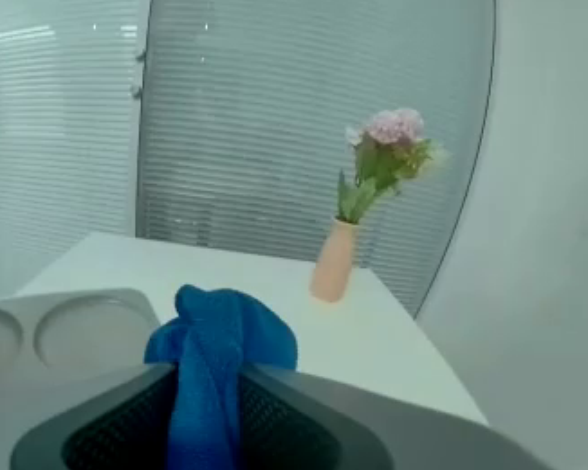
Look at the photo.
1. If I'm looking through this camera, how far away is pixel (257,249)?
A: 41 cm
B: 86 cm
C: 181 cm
B
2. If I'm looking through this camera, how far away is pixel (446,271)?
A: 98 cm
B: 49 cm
A
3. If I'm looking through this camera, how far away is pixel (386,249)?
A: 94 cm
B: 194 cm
A
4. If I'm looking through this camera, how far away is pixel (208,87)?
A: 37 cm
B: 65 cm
B
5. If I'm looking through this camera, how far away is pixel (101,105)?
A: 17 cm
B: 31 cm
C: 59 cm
C
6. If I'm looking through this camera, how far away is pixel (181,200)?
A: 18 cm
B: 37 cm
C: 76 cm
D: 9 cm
C
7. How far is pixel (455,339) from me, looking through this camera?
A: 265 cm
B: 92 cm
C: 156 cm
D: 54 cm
B
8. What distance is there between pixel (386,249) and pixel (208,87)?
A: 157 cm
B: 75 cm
B
